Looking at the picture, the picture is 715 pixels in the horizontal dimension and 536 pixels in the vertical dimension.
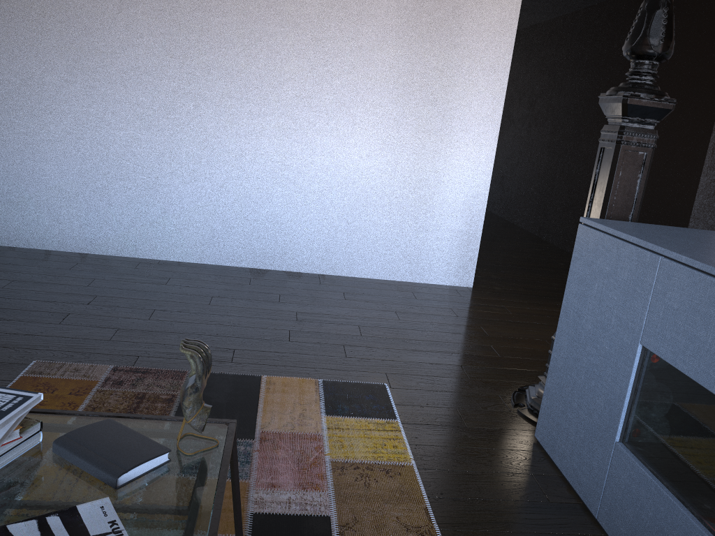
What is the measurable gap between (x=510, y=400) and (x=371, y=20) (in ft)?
8.26

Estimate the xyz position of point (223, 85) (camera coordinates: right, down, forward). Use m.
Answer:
(-0.84, -1.17, 3.87)

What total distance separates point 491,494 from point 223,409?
96 cm

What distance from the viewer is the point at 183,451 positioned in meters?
1.21

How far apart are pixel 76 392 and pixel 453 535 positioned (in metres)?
1.40

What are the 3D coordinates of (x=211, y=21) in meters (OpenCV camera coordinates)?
(-0.89, -1.53, 3.77)

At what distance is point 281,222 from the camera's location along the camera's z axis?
4.13 meters

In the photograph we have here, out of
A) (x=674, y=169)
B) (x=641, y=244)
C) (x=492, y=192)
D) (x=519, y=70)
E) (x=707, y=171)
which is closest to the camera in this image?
(x=641, y=244)

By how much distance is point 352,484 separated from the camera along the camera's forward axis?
187 cm

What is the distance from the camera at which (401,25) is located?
389 centimetres

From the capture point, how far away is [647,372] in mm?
1679

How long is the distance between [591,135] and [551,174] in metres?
0.87

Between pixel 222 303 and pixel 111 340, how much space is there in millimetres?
760

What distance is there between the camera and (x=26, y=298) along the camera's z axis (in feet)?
10.2

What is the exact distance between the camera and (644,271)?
1.70m

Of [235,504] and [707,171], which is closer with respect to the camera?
[235,504]

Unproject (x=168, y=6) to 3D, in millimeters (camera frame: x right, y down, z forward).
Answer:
(-1136, -1596, 3723)

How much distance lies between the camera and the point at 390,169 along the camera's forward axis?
13.5ft

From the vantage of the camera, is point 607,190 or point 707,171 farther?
point 707,171

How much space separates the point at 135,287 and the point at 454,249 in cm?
210

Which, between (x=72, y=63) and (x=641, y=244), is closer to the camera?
(x=641, y=244)

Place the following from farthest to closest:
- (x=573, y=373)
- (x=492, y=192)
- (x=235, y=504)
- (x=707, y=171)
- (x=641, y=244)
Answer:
(x=492, y=192), (x=707, y=171), (x=573, y=373), (x=641, y=244), (x=235, y=504)

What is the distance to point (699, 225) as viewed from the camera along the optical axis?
14.6 ft
